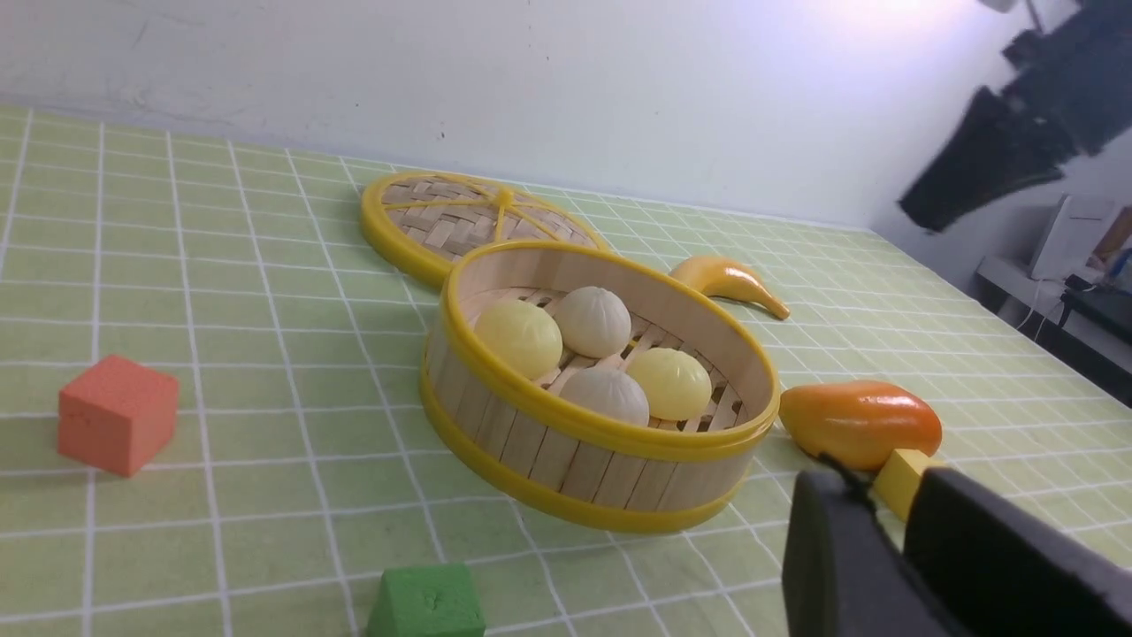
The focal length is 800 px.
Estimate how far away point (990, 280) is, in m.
1.37
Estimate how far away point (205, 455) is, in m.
0.39
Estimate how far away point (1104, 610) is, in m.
0.08
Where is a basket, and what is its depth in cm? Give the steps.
Position in the image: (619, 476)
Edges: (436, 323), (752, 455)
Apparent span = sqrt((752 - 436)^2 + (455 - 323)^2) = 342 px
Physical span ≈ 19.5 cm
Depth = focal length * physical span / apparent span = 800 * 19.5 / 342 = 45.6 cm
